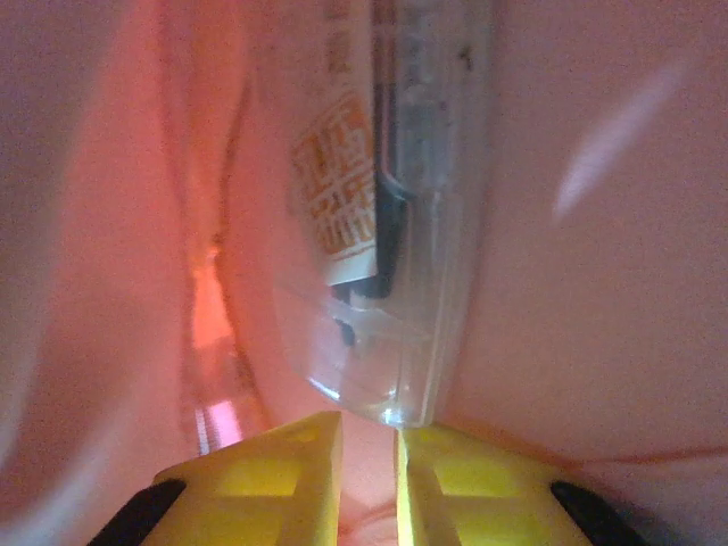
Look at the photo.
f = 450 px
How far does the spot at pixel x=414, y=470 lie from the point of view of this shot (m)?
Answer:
0.067 m
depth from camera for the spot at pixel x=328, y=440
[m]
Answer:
0.077 m
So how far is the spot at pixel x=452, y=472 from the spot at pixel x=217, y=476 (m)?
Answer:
0.036 m
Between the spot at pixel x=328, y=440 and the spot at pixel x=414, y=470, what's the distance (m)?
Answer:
0.017 m
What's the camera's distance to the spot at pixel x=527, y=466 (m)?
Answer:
0.068 m
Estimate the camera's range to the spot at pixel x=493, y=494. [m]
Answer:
0.069 m
